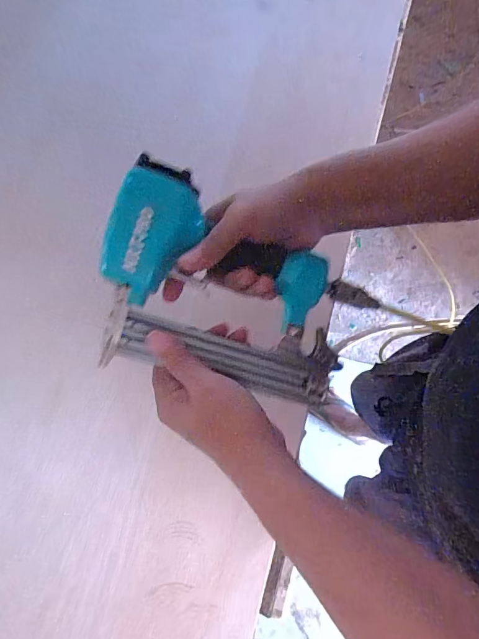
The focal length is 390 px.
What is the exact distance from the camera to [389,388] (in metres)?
0.597

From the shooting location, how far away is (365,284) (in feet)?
4.699

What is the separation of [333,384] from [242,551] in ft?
2.982

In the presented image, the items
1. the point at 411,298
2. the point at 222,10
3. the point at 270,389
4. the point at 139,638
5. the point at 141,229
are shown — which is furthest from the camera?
the point at 411,298

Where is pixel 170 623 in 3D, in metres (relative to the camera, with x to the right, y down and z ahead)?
(-0.072, 0.316, 0.404)

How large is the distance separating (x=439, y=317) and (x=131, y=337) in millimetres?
1345

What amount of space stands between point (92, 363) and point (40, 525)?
0.182 metres

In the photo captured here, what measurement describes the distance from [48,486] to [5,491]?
0.050 m

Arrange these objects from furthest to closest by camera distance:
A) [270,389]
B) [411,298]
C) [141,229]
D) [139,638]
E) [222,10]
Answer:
[411,298] > [222,10] > [139,638] > [270,389] > [141,229]

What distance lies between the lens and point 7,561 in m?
0.418

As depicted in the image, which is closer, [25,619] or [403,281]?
[25,619]

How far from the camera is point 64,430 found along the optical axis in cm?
45.0

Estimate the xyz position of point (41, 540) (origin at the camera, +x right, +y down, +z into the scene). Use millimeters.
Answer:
(-213, 239, 419)

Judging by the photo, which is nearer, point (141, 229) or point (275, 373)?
point (141, 229)

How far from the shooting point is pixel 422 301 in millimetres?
1400

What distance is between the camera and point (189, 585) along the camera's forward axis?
1.351 ft

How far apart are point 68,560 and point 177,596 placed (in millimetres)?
123

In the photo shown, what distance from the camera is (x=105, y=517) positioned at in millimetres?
422

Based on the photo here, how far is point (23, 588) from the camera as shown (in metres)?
0.411

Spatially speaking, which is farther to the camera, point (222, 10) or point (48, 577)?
point (222, 10)

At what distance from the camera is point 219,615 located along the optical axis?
15.82 inches

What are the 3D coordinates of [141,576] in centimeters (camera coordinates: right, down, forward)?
(-10.5, 27.4, 41.3)

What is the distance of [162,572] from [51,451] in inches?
7.09
